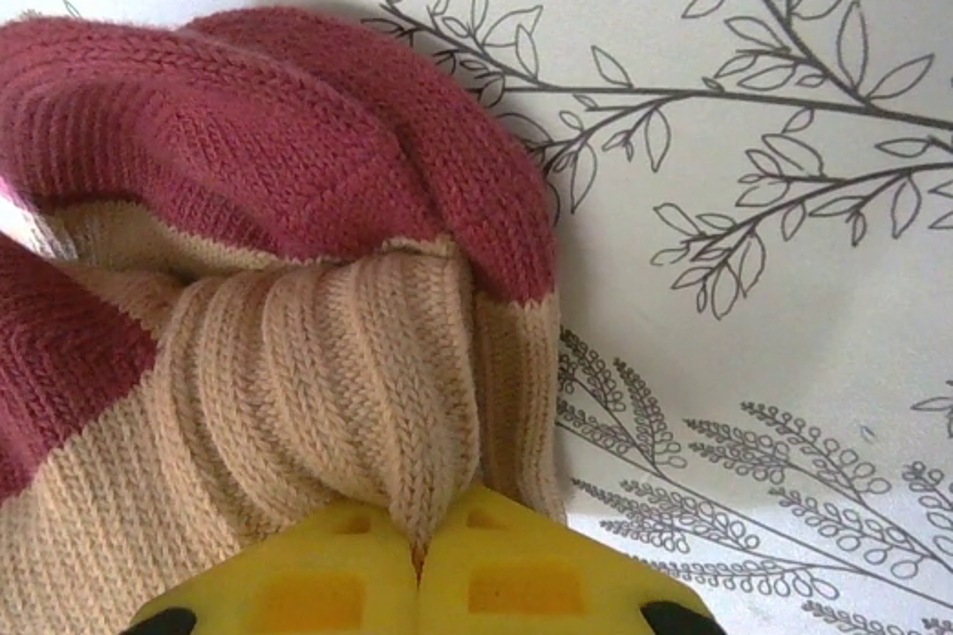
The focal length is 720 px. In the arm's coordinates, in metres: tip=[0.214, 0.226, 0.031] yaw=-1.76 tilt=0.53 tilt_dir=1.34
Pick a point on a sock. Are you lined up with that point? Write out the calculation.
Sock: pixel (277, 398)
Going straight down, the gripper lands at: (490, 424)
Error right in the picture ≈ -0.012 m
Error up in the picture ≈ 0.023 m
Picture right, in the arm's axes = (cos(yaw), sin(yaw)) = (cos(-1.76), sin(-1.76)) = (-0.188, -0.982)
Picture up, in the arm's axes = (-sin(yaw), cos(yaw)) = (0.982, -0.188)
Move = error right · picture right + error up · picture up = -0.012 · (-0.188, -0.982) + 0.023 · (0.982, -0.188) = (0.025, 0.007) m
Goal = tip + move = (0.214, 0.226) + (0.025, 0.007) = (0.239, 0.233) m
Length of the move = √(0.025² + 0.007²) = 0.026 m
Lined up (within 0.02 m)? 0.026 ≥ 0.02, so no
